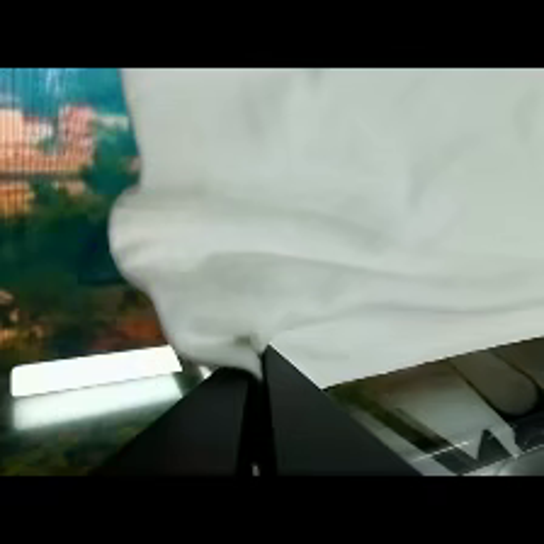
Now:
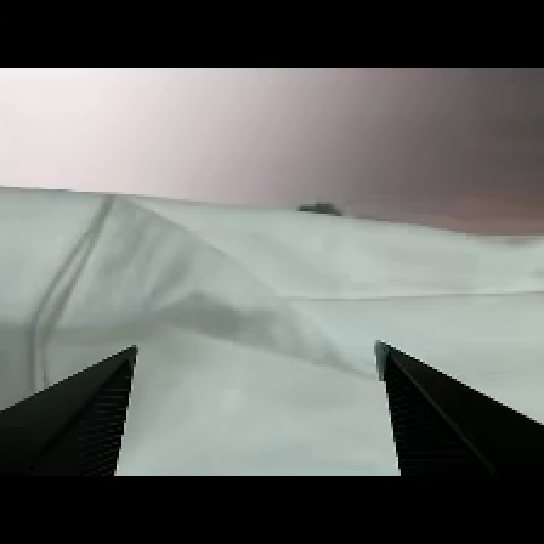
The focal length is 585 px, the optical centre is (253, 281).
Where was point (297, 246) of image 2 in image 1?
out of view
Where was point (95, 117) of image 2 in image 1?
out of view
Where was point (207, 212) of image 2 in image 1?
out of view
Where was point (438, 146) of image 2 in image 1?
out of view
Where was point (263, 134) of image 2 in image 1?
out of view
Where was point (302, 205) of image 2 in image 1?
out of view
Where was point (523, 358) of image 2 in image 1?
out of view
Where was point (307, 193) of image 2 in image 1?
out of view
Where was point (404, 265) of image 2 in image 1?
out of view
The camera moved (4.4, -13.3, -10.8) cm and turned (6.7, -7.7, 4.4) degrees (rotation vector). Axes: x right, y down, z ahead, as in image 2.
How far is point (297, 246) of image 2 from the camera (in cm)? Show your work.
Same point in image 1: out of view, so can't triangulate
Depth by eye ≈ 23.8 cm
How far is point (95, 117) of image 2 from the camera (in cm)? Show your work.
Same point in image 1: out of view, so can't triangulate
Depth by eye ≈ 19.0 cm
